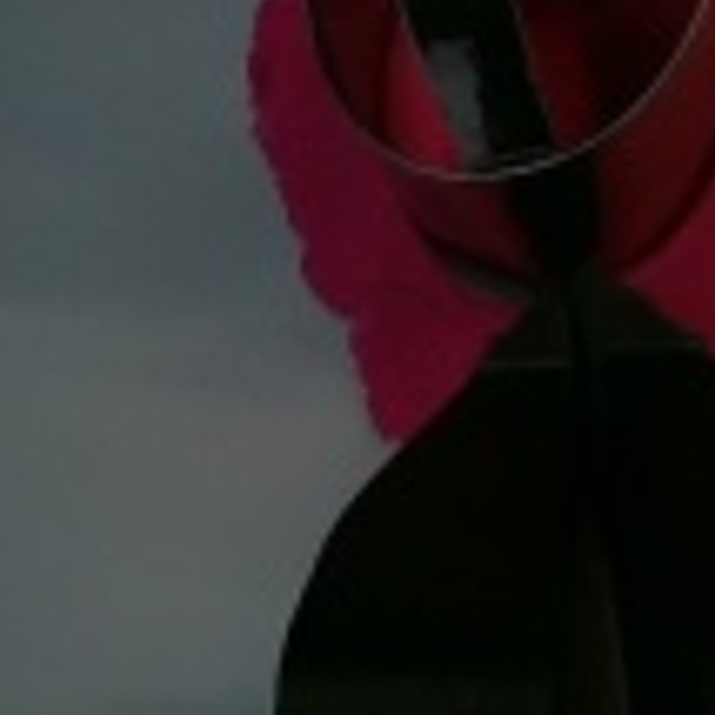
### Is the distance from the camera to point x=10, y=56 greater than the distance to point x=96, y=551? Return a boolean.
True

### So how far away from us is point x=230, y=10 in this picture (millimetres)?
180 mm

### Point x=63, y=36 and point x=431, y=370: which one is nearer to the camera?
Point x=431, y=370

### Please report the distance between the lens and point x=10, y=237. In millimetres, please.
175 mm

